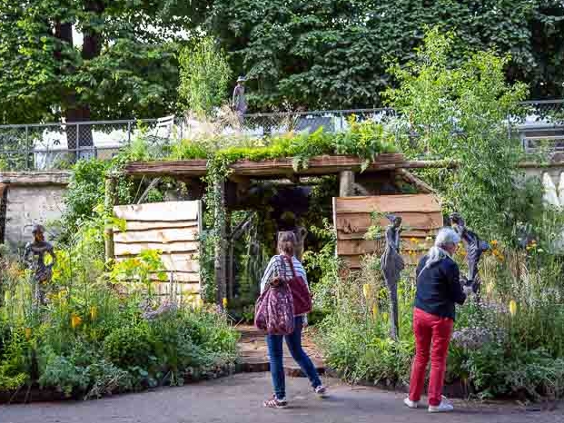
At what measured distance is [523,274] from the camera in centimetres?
776

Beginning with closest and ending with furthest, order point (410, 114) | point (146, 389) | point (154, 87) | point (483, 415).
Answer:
point (483, 415), point (146, 389), point (410, 114), point (154, 87)

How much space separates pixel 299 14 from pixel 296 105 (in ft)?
8.28

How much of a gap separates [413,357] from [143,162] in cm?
576

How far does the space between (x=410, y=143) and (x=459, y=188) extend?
3668 millimetres

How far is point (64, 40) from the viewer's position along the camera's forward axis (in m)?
21.2

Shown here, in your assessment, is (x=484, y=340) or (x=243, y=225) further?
(x=243, y=225)

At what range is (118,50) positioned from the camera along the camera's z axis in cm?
2015

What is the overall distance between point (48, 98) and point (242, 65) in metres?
5.14

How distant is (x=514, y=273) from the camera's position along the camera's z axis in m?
8.02

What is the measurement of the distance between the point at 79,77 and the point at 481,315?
14.9m

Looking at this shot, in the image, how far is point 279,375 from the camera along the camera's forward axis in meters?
6.64

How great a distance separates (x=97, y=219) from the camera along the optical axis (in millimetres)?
11992

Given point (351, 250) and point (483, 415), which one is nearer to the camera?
point (483, 415)

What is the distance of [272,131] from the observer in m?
14.1

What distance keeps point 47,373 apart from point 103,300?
1218 mm

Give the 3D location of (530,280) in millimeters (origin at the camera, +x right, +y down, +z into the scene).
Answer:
(2452, 676, 7663)

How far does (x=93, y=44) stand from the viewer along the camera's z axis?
70.3ft

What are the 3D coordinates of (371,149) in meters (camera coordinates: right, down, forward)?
(1.27, -0.89, 11.13)

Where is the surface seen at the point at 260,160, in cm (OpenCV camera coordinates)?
(-32, -75, 1138)

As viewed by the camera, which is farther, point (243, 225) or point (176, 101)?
point (176, 101)

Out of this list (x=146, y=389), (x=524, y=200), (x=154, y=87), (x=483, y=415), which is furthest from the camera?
(x=154, y=87)

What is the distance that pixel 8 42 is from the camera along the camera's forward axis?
19.9 m
